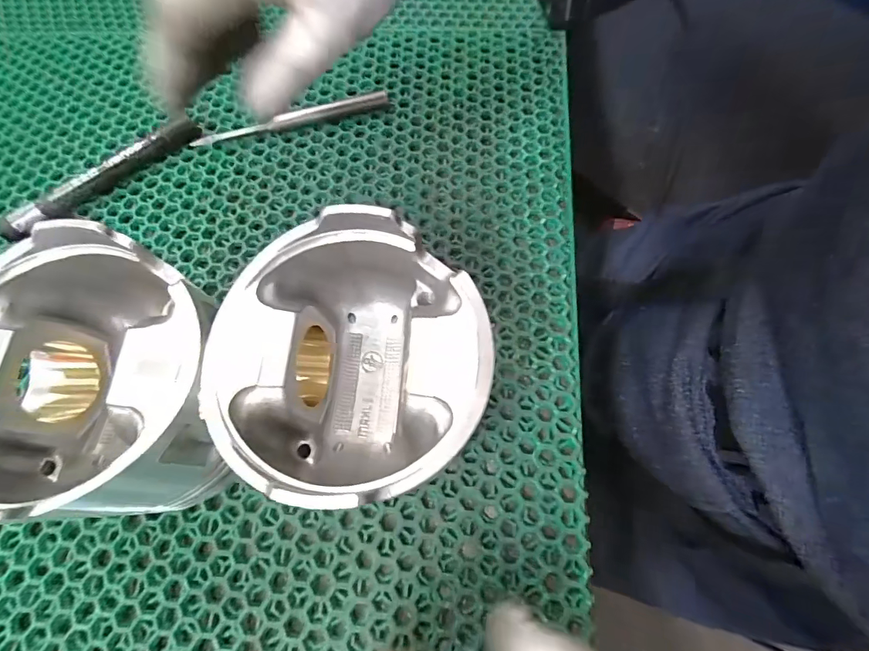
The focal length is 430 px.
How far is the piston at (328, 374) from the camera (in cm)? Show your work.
Edge pixels: (346, 204), (346, 509)
Physical size ~ 14.4 cm
Size in the image = 509 - 204 = 305 px
Distance from the camera = focal length * physical size / size in the image = 430 * 14.4 / 305 = 20.3 cm
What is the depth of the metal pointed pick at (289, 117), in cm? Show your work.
Edge pixels: (189, 143), (389, 97)
Physical size ~ 15.1 cm
Size in the image = sqrt((389 - 189)**2 + (143 - 97)**2) = 205 px
Distance from the camera = focal length * physical size / size in the image = 430 * 15.1 / 205 = 31.7 cm
